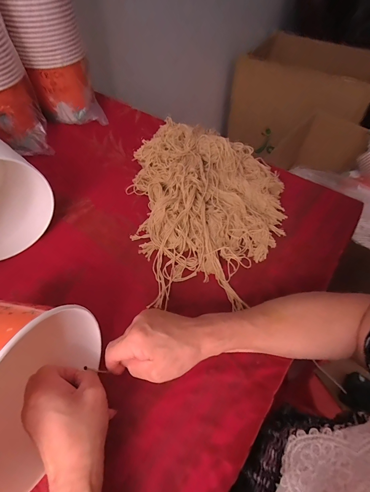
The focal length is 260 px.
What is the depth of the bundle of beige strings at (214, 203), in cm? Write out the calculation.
Edges: (167, 118), (166, 307)
Actual size ≈ 32.3 cm
Size in pixels = √((167 - 166)² + (307 - 118)²) = 189 px
Depth = focal length × actual size / size in pixels = 260 × 32.3 / 189 = 44.4 cm
